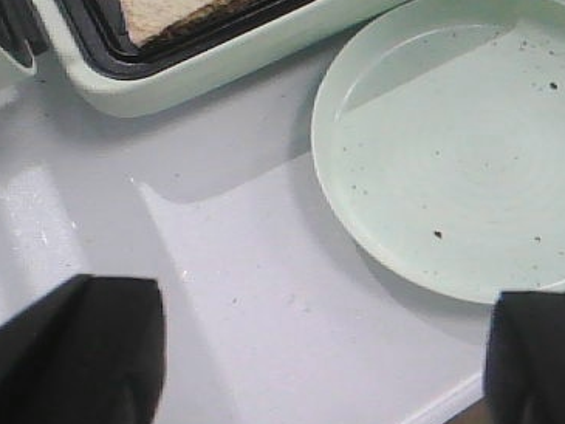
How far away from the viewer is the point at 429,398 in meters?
0.350

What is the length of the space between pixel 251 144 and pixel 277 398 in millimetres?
135

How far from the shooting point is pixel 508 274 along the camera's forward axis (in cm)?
36.5

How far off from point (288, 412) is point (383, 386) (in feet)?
0.146

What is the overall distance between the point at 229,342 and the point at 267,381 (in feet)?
0.085

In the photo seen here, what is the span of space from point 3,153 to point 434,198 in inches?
9.18

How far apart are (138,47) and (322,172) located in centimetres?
10.8

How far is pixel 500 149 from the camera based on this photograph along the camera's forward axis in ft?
1.296

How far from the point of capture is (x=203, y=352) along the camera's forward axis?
369 millimetres

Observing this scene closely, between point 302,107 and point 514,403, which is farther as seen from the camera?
point 302,107

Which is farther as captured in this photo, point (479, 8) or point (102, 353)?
point (479, 8)

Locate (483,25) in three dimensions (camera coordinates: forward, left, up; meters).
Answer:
(0.425, -0.115, 0.107)

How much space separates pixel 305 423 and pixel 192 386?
0.181 ft

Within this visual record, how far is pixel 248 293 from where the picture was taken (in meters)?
0.379

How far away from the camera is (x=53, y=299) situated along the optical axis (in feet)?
0.352

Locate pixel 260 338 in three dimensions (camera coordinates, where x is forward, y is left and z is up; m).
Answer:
(0.369, 0.010, -0.060)

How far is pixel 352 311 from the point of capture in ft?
1.215

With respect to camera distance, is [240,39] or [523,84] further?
[523,84]

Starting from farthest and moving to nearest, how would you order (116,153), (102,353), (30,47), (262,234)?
(116,153), (262,234), (30,47), (102,353)

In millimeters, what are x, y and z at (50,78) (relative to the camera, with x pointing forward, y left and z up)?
(444, 132, 77)

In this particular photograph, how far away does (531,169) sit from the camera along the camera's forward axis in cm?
38.8

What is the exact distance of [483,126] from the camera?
40.1cm

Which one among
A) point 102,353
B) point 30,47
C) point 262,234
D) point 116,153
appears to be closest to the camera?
point 102,353
